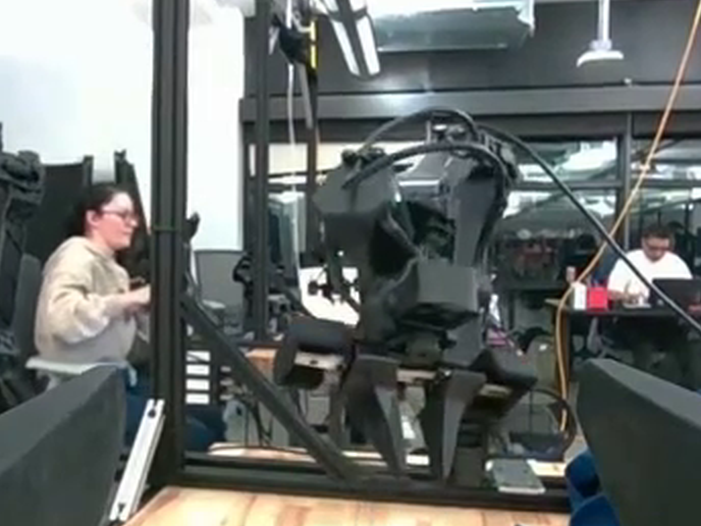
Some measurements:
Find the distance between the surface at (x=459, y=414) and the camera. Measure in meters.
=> 0.457
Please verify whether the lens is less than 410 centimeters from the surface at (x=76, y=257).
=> Yes.
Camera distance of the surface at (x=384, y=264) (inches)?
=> 19.6
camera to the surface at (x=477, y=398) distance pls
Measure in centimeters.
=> 51.4
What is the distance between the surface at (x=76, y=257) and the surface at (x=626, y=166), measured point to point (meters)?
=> 3.618
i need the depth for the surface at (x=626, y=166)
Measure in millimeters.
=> 4433
